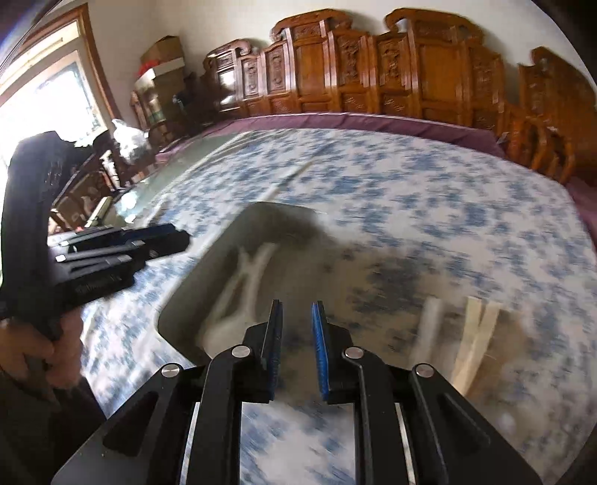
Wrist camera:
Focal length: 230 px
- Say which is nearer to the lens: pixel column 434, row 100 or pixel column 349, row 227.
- Pixel column 349, row 227.
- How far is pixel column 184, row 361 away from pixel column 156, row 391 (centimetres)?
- About 21.1cm.
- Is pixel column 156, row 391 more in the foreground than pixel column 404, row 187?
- Yes.
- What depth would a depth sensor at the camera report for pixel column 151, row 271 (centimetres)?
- About 34.0cm.
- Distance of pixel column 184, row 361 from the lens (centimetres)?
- About 22.3cm.
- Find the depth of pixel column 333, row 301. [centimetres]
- About 24.3cm.
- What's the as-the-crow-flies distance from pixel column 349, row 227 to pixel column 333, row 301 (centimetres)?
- About 11.7cm.
